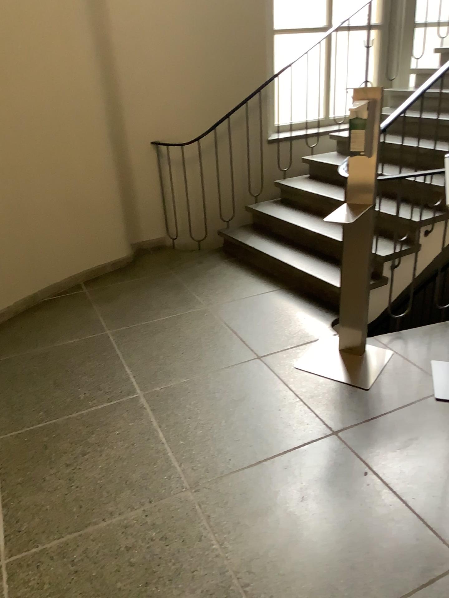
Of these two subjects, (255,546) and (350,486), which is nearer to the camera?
(255,546)

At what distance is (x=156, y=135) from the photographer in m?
4.18

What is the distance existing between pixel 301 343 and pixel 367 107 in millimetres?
1305

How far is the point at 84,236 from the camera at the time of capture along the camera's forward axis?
12.5 feet

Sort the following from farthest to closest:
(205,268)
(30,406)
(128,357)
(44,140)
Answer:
1. (205,268)
2. (44,140)
3. (128,357)
4. (30,406)

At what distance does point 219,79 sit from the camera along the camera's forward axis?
4.27m

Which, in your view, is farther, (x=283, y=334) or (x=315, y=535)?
(x=283, y=334)

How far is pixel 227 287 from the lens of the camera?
3.63 metres

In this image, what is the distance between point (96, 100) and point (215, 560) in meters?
3.16

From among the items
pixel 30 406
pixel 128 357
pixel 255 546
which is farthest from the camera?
pixel 128 357

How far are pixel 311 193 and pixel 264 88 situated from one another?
117 cm

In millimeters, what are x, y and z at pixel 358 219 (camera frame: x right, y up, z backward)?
(643, 349, -2371)

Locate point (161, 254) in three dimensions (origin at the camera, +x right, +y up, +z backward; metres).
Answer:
(-0.55, 0.33, -4.37)

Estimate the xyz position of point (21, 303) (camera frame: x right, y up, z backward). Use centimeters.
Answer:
(-140, -8, -343)

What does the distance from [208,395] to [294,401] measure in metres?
0.43

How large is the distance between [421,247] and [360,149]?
119 centimetres

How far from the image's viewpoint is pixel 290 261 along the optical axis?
139 inches

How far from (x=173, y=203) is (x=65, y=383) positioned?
227cm

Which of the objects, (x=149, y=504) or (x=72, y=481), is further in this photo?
(x=72, y=481)

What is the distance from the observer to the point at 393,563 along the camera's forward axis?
1592 mm

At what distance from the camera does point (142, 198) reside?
14.1ft

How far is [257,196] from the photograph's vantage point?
15.7ft

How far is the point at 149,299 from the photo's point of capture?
3.51m
